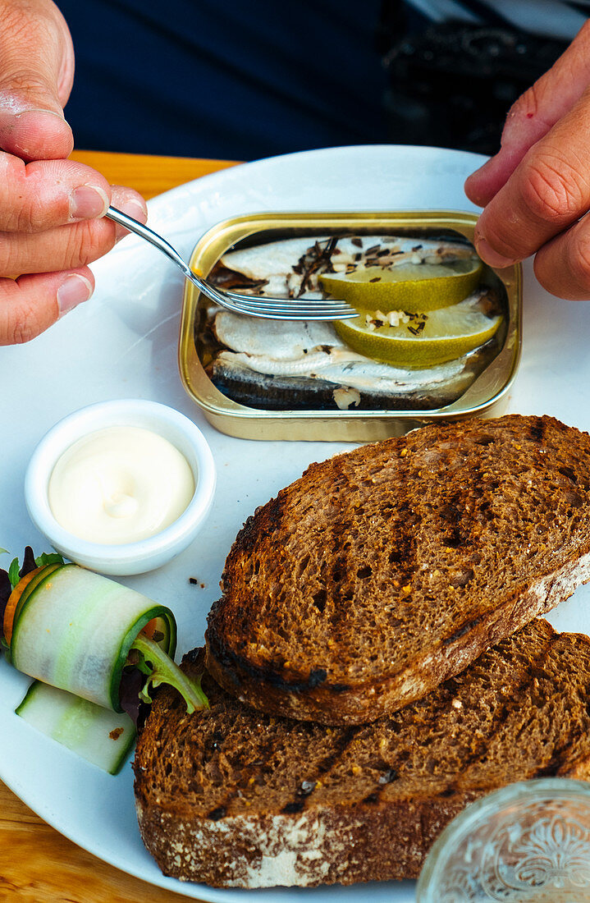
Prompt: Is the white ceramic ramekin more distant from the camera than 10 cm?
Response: yes

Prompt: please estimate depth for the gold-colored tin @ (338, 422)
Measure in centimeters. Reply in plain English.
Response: It's about 38.1 cm away.

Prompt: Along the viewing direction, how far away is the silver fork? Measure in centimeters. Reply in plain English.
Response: About 40.2 cm.

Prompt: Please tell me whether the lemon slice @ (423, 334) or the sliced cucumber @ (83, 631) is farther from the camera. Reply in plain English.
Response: I think the lemon slice.

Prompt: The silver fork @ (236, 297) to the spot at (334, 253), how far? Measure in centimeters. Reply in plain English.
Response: roughly 4.1 cm

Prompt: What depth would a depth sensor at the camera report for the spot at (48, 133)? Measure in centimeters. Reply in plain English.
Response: Its depth is about 34.2 cm.

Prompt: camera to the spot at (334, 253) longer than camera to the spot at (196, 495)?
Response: yes

